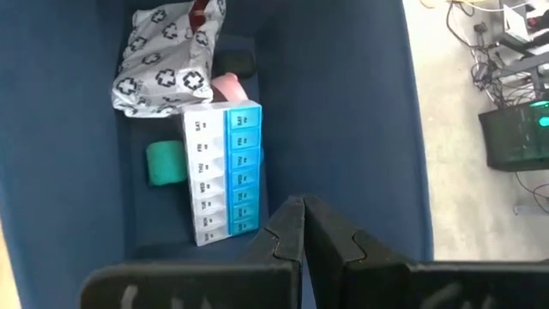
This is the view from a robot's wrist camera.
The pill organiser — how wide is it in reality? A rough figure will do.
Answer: about 91 millimetres
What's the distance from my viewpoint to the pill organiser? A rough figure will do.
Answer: about 338 millimetres
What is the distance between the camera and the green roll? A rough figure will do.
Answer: about 345 millimetres
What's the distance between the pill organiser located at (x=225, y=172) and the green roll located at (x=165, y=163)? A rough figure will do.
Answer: about 77 millimetres
